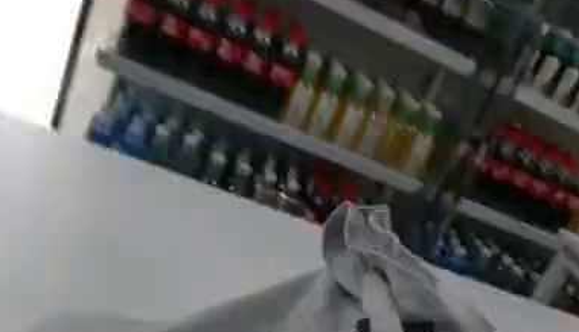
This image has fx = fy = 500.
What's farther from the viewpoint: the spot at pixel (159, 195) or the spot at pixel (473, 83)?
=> the spot at pixel (473, 83)
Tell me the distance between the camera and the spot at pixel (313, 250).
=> approximately 548 millimetres
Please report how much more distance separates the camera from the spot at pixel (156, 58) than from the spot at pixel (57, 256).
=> approximately 954 millimetres
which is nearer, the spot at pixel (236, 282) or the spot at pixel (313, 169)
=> the spot at pixel (236, 282)
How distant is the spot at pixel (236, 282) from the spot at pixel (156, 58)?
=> approximately 1013 millimetres
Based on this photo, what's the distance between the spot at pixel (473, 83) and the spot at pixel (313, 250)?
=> approximately 966 millimetres
